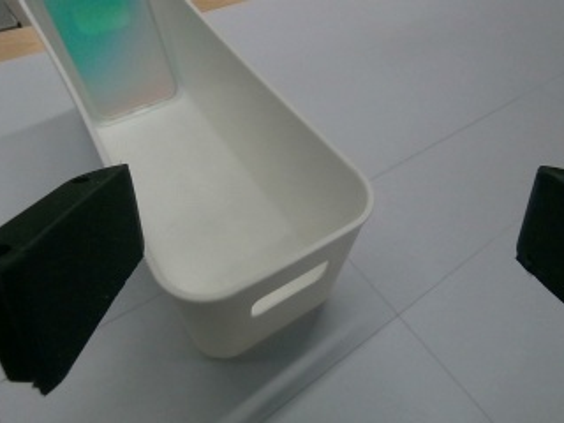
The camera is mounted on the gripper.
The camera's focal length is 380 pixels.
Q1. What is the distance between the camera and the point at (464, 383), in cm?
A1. That's 20.8 centimetres.

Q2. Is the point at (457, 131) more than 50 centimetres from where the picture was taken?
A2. No.

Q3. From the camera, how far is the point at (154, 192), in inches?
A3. Roughly 11.0 inches.

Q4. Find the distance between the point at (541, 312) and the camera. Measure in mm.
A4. The depth is 235 millimetres.

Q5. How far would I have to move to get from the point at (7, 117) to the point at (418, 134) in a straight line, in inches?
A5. It's about 13.6 inches.

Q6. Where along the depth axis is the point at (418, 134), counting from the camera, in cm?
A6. 33.3 centimetres or so.

